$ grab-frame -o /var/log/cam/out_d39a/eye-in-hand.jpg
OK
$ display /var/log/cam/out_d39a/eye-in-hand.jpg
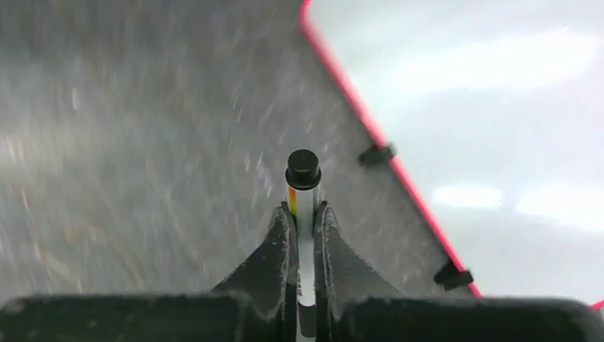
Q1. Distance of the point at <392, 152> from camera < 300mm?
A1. No.

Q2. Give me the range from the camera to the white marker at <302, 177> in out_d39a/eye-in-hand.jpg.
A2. Approx. 124mm.

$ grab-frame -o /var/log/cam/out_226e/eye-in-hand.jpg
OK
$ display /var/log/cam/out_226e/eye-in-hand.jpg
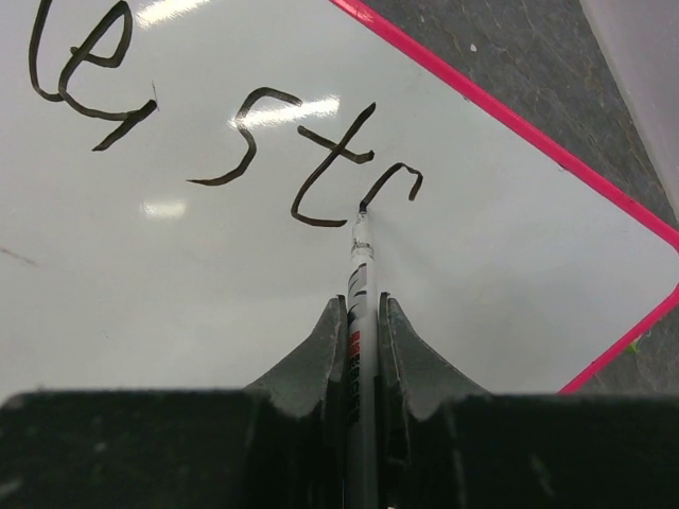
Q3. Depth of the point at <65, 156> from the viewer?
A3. Approx. 197mm.

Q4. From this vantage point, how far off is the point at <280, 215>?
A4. Approx. 197mm.

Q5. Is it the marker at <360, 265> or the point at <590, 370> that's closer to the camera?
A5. The marker at <360, 265>.

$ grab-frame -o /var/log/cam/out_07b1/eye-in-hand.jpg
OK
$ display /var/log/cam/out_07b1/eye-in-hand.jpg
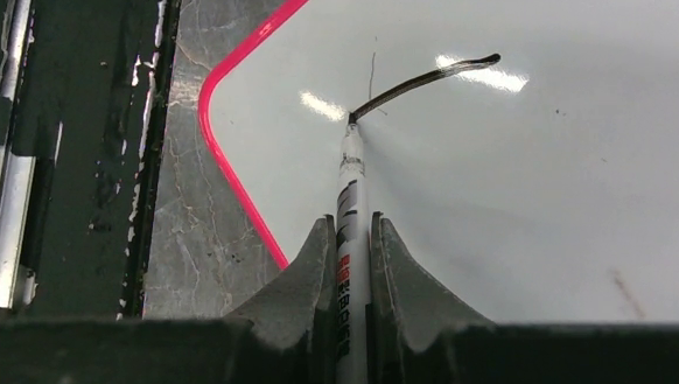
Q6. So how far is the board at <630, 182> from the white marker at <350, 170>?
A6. Approx. 88mm.

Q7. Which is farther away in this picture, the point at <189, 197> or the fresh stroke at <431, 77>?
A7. The point at <189, 197>.

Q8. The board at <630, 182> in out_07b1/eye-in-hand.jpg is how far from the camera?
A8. Approx. 153mm.

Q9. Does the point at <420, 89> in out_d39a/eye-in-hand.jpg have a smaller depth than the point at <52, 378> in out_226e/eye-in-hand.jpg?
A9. No.

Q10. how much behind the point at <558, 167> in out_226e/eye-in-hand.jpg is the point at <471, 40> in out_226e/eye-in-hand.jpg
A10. Approx. 252mm.

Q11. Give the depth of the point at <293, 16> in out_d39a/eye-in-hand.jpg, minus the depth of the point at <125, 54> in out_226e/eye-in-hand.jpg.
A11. 257mm.

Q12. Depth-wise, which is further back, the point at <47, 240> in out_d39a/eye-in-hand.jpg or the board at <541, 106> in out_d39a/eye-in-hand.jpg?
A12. The board at <541, 106> in out_d39a/eye-in-hand.jpg.

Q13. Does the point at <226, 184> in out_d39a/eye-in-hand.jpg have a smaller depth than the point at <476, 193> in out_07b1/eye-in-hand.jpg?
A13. No.

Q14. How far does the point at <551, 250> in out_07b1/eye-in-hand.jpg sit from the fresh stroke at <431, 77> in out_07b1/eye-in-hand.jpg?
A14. Approx. 73mm.

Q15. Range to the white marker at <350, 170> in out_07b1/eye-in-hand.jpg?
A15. Approx. 158mm.

